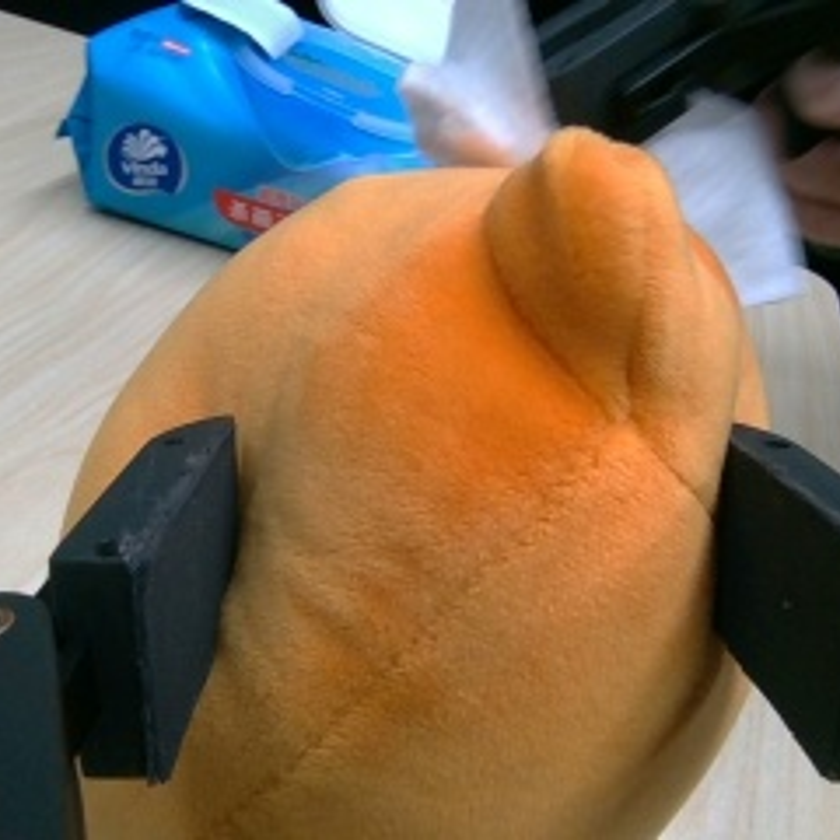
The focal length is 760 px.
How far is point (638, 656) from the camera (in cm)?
8.0
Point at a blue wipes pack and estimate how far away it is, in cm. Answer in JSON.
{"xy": [239, 110], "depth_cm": 28.5}
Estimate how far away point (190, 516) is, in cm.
7.7
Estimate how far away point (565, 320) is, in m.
0.080
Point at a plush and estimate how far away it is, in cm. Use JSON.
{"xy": [463, 344], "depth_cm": 8.3}
